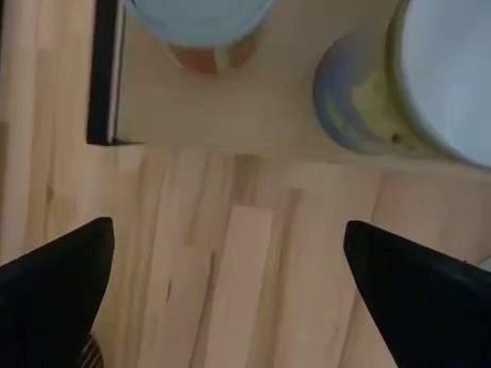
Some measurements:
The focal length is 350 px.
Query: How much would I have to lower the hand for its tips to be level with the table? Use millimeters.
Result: roughly 235 millimetres
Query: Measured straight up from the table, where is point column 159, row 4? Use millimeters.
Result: roughly 200 millimetres
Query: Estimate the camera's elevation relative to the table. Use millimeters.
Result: roughly 342 millimetres
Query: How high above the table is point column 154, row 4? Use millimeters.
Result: roughly 200 millimetres
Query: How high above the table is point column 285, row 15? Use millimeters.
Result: roughly 146 millimetres
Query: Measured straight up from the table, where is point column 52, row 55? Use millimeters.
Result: roughly 0 millimetres
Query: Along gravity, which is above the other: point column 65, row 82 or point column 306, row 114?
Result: point column 306, row 114
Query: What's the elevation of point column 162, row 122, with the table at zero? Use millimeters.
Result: roughly 147 millimetres
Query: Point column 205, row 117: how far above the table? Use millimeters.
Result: roughly 146 millimetres
